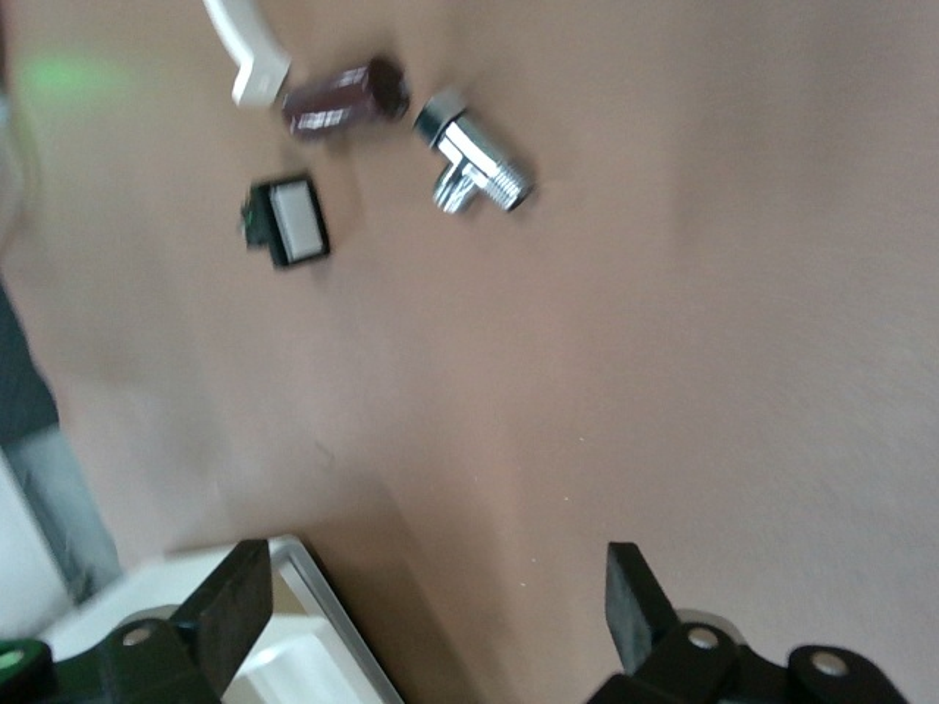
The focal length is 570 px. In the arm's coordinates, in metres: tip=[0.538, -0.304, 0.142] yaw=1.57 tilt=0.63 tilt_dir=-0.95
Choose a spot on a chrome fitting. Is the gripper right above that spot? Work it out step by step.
Chrome fitting: at (473, 154)
Going straight down, the gripper lands at: (603, 374)
Offset right in the picture: about -0.060 m
Offset up in the picture: about 0.102 m
Picture right, in the arm's axes = (cos(yaw), sin(yaw)) = (cos(1.57), sin(1.57)) = (0.001, 1.000)
Picture up, in the arm's axes = (-sin(yaw), cos(yaw)) = (-1.000, 0.001)
Move = offset right * picture right + offset up * picture up = -0.060 * (0.001, 1.000) + 0.102 * (-1.000, 0.001) = (-0.102, -0.060) m
Goal = tip + move = (0.538, -0.304) + (-0.102, -0.060) = (0.436, -0.364) m
Length of the move = sqrt((-0.102)^2 + (-0.060)^2) = 0.118 m
Lined up (within 0.02 m)? 0.118 >= 0.02, so no
